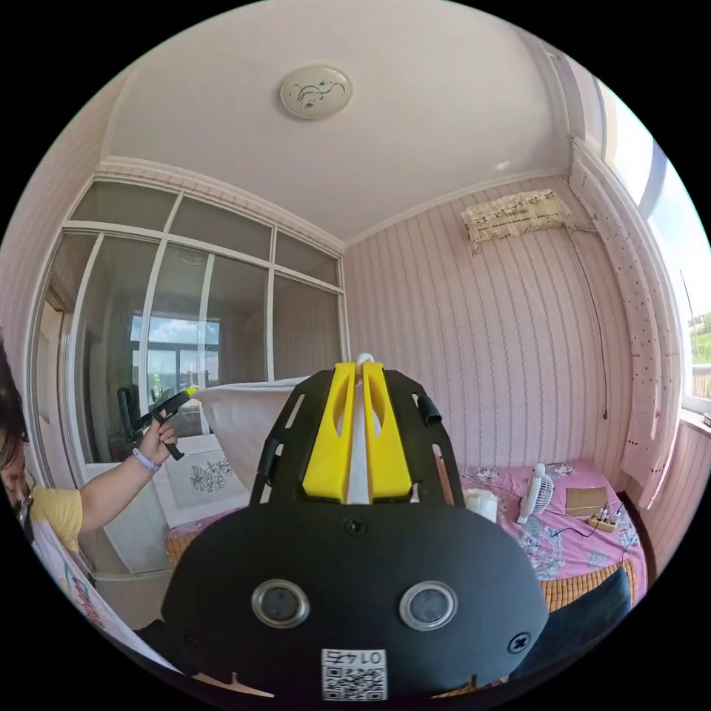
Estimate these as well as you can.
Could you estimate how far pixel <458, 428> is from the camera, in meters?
1.59 meters
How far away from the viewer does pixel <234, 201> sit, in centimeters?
133 centimeters
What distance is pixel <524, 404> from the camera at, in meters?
1.23 meters
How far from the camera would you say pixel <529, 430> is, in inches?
47 inches
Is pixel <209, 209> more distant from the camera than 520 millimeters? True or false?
true
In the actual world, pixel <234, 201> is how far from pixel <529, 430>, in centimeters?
308 centimeters
